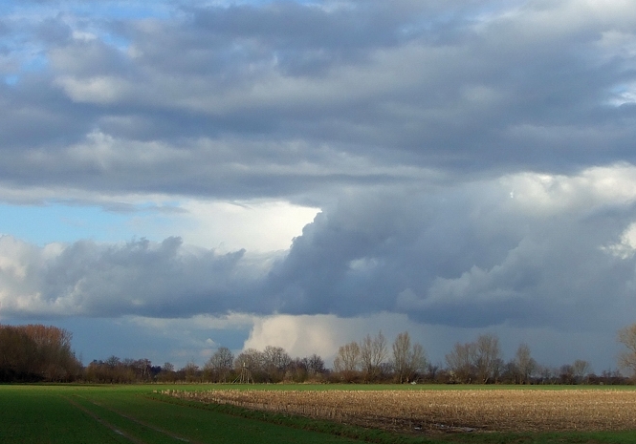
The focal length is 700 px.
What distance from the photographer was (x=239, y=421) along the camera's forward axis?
49.9 meters

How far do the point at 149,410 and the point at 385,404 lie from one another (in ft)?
78.4

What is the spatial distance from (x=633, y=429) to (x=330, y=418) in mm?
20778

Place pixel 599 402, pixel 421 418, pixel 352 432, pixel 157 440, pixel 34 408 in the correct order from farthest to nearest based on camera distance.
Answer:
1. pixel 599 402
2. pixel 34 408
3. pixel 421 418
4. pixel 352 432
5. pixel 157 440

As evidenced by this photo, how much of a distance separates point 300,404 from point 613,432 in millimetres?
37961

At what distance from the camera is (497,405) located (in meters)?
68.5

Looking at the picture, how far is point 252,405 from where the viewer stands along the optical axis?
6918cm

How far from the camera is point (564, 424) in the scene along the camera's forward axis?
1714 inches

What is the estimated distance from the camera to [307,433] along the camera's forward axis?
4138cm

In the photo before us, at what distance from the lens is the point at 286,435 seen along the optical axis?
39.6m

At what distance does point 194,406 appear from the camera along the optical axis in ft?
229

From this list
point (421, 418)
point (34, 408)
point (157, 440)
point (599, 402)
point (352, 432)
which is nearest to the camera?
point (157, 440)

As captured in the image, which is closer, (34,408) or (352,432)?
(352,432)

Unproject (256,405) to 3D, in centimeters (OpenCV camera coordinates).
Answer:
(-612, 1842, 6906)

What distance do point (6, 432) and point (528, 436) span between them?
28.2 m

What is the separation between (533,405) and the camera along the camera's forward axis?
68.8 m

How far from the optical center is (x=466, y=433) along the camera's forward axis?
130 ft

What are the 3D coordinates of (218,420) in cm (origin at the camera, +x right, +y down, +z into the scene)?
(-724, 1452, 5018)

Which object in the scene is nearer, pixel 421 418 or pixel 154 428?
pixel 154 428

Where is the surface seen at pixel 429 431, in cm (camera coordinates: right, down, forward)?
(678, 1273, 4189)

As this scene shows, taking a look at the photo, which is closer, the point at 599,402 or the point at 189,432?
the point at 189,432

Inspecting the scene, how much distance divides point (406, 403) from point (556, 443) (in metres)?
41.8

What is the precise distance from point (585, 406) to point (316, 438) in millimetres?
38605
